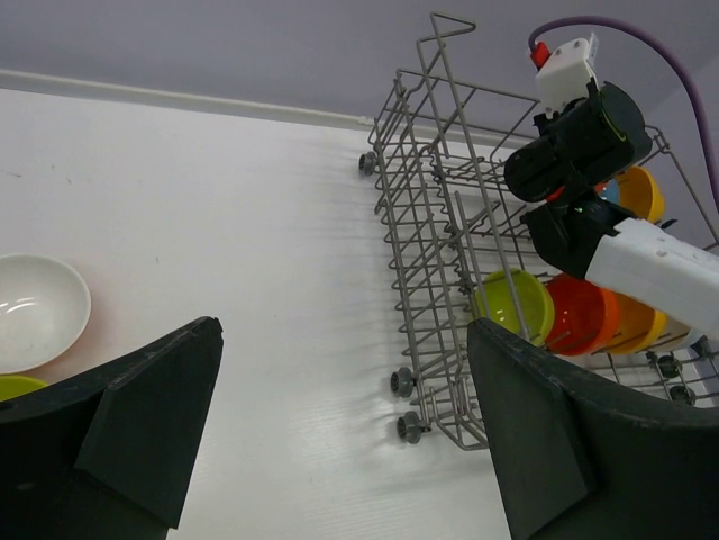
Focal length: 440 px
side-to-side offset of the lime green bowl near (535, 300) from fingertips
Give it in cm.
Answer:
21.3 right
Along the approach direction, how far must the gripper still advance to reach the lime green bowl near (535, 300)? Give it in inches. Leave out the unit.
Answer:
8.8
